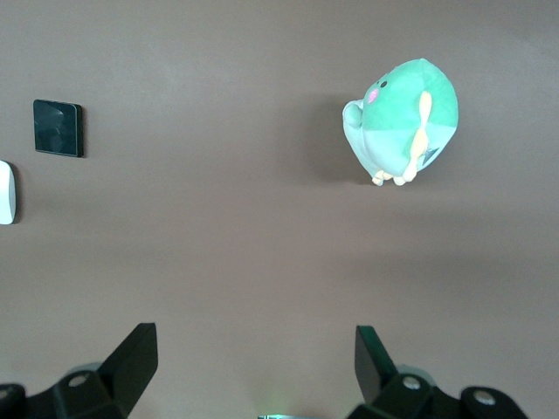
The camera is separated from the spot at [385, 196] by 55.1cm.
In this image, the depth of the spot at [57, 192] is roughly 58.3cm.
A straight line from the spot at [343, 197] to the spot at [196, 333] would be 37.0cm long.
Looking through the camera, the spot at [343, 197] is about 55.6cm away.
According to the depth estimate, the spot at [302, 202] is 56.2cm from the camera.
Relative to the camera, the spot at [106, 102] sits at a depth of 54.3cm.
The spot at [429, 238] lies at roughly 56.2cm from the camera.
